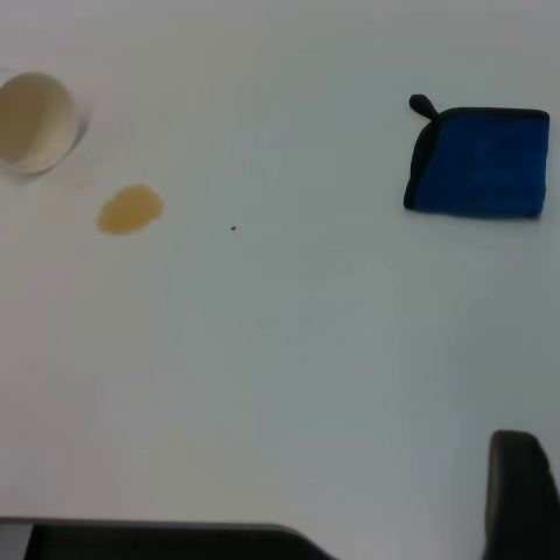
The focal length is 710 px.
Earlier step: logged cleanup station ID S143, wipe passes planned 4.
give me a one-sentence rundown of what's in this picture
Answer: A white surface seen from above with a tipped-over pale cup and a yellowish-brown spill at the left, a folded blue cloth with black edging at the upper right, and dark gripper parts at the bottom.
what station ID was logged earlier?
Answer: Station ID S143
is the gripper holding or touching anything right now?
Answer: No, it doesn't appear to be holding anything.
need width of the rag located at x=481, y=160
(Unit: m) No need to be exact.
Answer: 0.11 m
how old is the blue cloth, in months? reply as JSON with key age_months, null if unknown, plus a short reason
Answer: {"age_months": null, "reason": "can't tell the cloth's age from a photo"}
